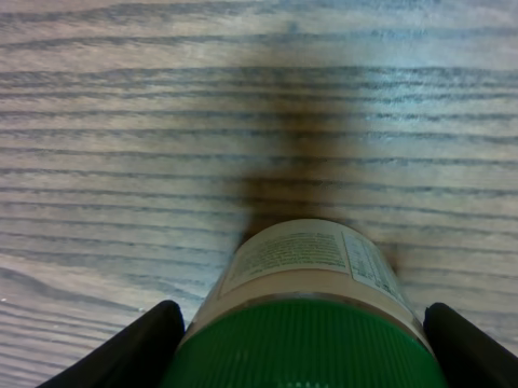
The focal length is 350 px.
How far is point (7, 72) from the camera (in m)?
0.12
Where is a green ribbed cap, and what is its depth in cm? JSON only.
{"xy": [292, 343], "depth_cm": 5.8}
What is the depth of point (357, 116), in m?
0.12
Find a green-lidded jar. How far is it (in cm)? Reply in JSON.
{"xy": [307, 323], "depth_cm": 6.2}
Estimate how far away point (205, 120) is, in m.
0.12
